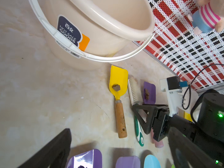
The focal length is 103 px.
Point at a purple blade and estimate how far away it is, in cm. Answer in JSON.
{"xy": [85, 157], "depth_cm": 19.9}
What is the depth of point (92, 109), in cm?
25.7
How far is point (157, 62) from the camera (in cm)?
57.0
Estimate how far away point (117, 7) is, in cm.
27.9
